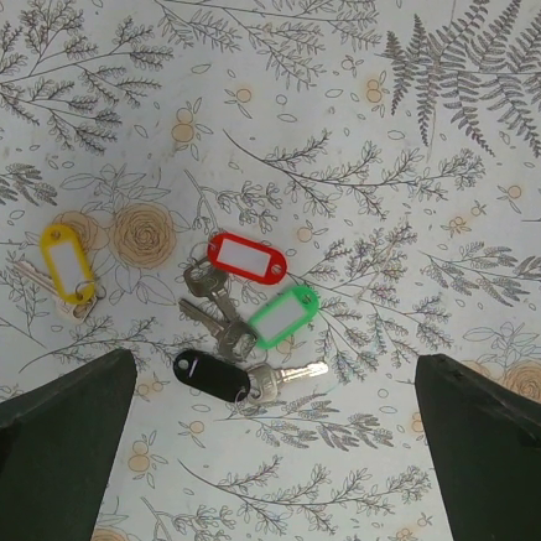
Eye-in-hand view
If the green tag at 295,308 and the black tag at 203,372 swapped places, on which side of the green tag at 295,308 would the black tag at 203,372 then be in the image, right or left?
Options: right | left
right
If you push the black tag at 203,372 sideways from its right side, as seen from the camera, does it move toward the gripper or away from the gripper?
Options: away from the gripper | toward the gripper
away from the gripper
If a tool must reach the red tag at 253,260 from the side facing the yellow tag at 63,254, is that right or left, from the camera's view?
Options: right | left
left
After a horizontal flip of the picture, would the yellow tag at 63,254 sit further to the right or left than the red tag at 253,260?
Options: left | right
right
